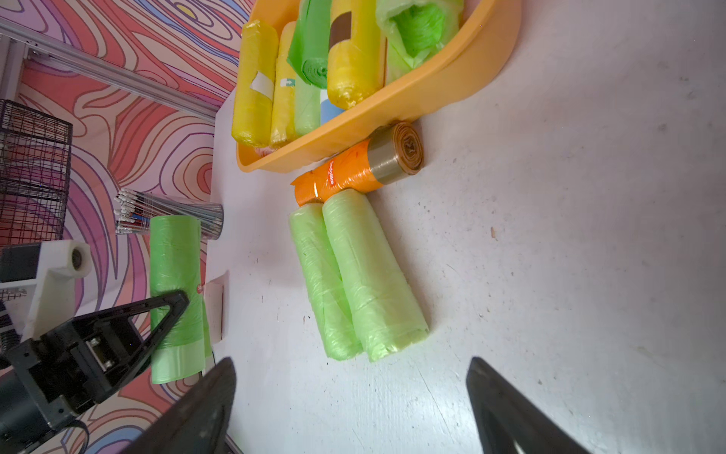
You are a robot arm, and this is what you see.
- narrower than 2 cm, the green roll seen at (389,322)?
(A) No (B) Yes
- A
